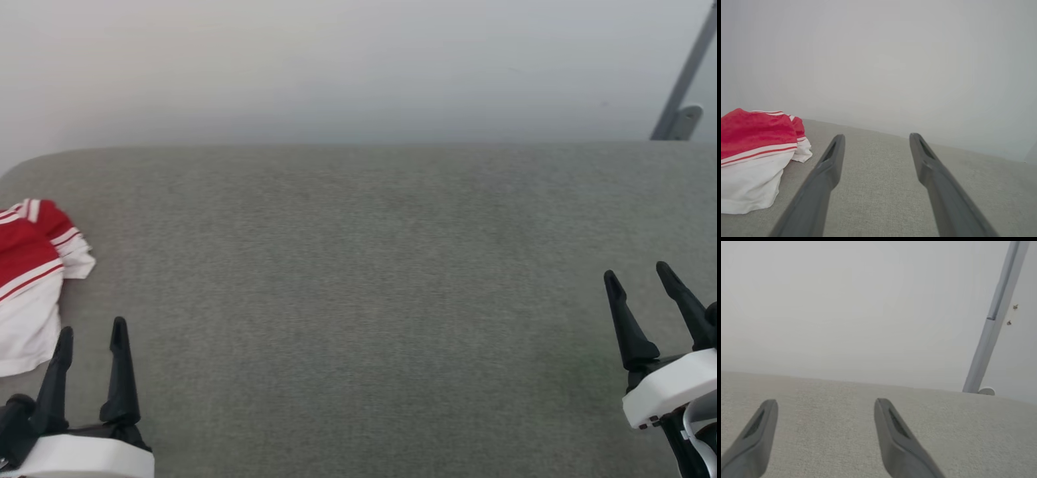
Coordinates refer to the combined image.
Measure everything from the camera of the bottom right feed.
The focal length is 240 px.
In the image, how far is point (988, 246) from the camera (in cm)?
53.5

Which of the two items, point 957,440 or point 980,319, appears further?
point 980,319

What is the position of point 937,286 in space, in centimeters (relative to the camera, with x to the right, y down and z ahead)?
(12.2, -15.8, 55.9)

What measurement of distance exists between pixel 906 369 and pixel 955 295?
20.0 cm

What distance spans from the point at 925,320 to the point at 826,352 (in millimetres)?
247

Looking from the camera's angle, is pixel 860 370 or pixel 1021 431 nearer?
pixel 1021 431

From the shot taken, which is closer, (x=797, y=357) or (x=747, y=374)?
(x=747, y=374)

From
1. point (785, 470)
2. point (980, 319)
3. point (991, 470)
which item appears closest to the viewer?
point (785, 470)

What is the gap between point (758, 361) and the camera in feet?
1.91

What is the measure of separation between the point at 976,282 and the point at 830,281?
310 millimetres

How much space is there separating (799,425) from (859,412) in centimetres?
9.6

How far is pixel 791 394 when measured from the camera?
38.2cm

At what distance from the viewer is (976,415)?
0.43 metres

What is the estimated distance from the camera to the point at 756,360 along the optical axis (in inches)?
22.84

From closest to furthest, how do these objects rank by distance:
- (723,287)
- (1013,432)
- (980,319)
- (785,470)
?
(785,470) → (1013,432) → (723,287) → (980,319)

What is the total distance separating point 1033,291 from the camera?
0.63 m

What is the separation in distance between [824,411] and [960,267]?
0.41 meters

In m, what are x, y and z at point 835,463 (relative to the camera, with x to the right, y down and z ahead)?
(-0.050, 0.122, 0.272)

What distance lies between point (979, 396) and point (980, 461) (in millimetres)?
185

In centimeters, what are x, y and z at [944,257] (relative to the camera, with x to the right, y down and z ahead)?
(13.0, -21.0, 53.5)

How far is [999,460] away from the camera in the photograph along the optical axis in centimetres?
33.9

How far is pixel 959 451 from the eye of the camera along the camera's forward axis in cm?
33.7

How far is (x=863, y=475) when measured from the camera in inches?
10.47
